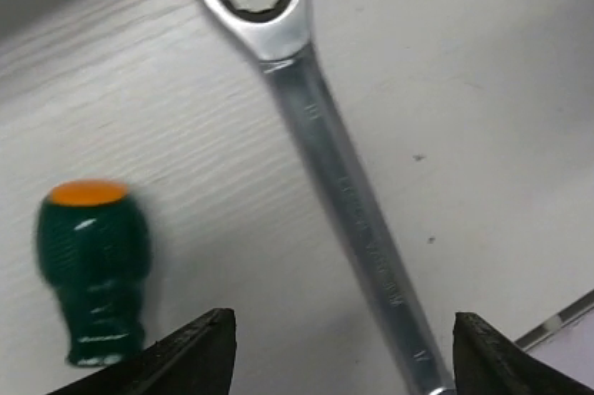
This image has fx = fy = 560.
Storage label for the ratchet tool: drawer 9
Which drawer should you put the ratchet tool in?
It should go in drawer 9.
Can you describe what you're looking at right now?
I see a silver wrench and a short green handle with an orange end lying on a pale surface, with dark gripper fingers at the bottom edge.
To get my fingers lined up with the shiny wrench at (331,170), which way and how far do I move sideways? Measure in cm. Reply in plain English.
I'd say 0.6 cm left.
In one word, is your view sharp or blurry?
Blurry
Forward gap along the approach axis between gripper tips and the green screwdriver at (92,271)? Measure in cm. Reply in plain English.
Looks like 2.3 cm.
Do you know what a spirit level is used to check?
Whether a surface is level
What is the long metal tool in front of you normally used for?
Turning nuts and bolts
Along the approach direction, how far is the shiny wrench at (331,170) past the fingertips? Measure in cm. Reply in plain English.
About 7.8 cm along the axis.
